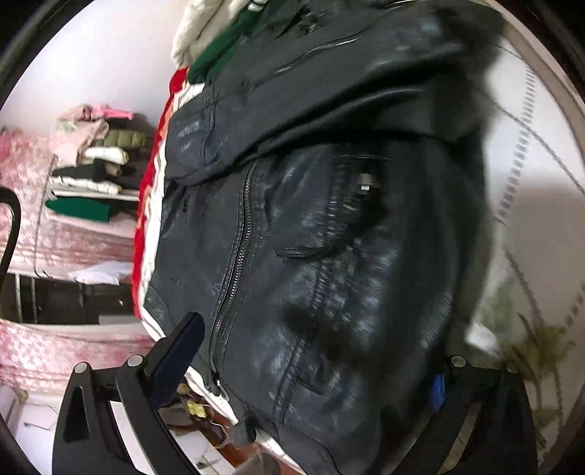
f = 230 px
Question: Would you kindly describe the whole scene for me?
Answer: A dark, shiny garment with a zipper lies spread over a pale patterned fabric, with dark gripper fingers reaching in from the bottom edge. Other cloth items, including something green and something cream, are behind it. On the left, there is a tilted view of more folded clothes in stacks.

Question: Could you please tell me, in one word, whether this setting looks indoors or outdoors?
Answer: Indoors

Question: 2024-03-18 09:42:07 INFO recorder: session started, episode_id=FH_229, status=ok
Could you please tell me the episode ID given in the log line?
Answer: The episode ID is FH_229.

Question: How far back from the lens is pixel (399,361), in m? Tell me briefly.
Answer: The distance between the lens and pixel (399,361) is 0.082m.

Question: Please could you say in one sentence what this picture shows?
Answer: The picture shows a close view of a black zippered garment lying on pale patterned fabric, with a gripper in front and other folded clothes nearby.

